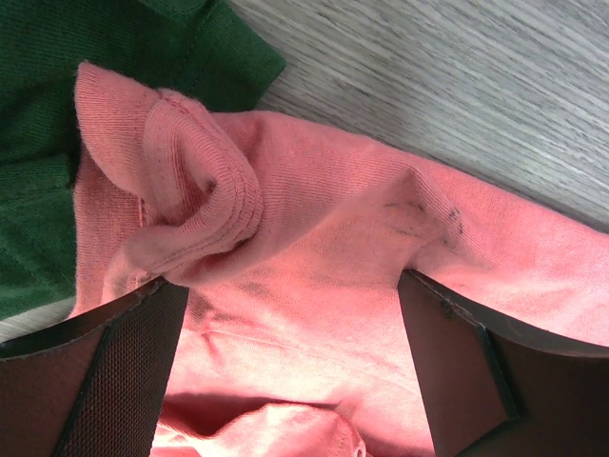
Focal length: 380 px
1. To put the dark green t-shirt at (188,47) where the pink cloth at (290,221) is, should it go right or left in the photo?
right
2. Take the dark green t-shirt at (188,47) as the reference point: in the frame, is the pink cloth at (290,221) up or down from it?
down
